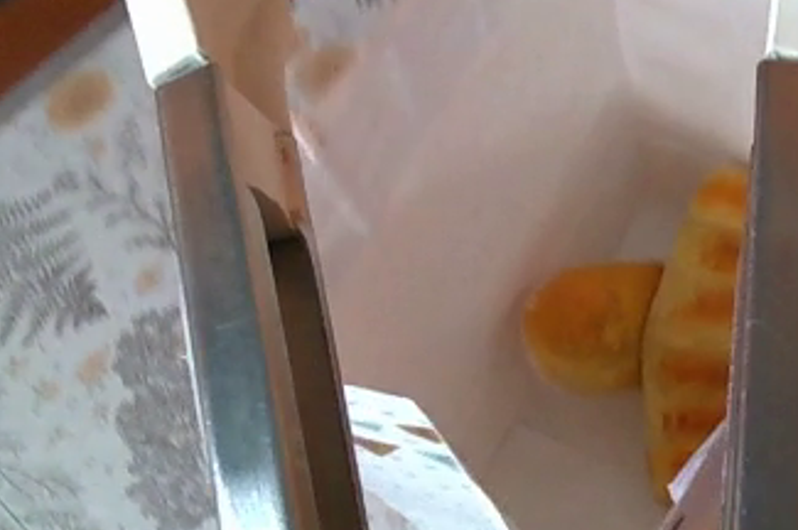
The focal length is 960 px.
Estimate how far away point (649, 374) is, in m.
0.397
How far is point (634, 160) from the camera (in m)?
0.446
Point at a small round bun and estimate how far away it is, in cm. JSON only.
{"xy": [588, 322], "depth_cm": 40.9}
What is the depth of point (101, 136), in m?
0.601
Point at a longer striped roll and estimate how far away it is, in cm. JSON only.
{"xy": [698, 322], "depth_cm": 38.7}
